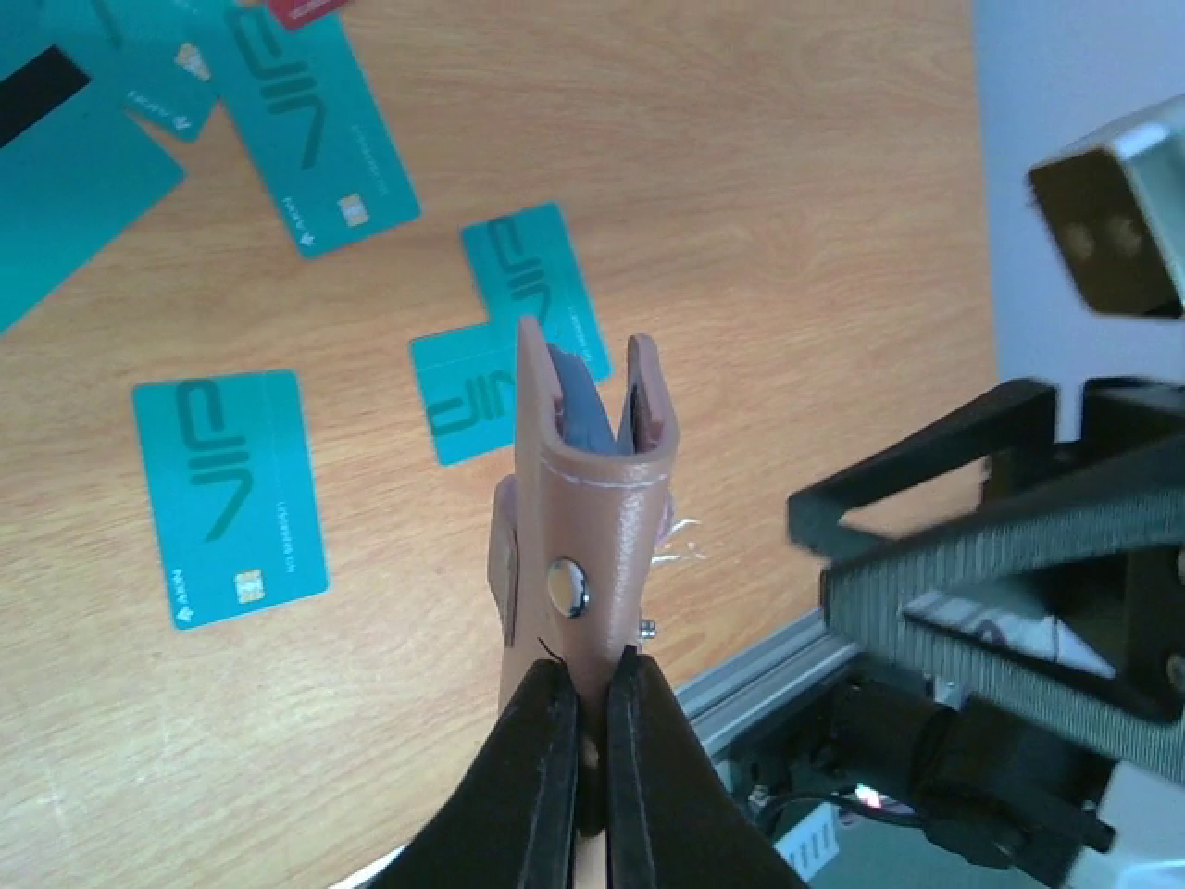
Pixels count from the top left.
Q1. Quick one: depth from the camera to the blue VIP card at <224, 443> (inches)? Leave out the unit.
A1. 10.0

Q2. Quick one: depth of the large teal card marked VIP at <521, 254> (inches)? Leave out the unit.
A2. 12.6

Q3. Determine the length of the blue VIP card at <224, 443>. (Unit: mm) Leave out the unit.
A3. 84

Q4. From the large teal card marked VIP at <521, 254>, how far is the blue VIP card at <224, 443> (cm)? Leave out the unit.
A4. 14.5

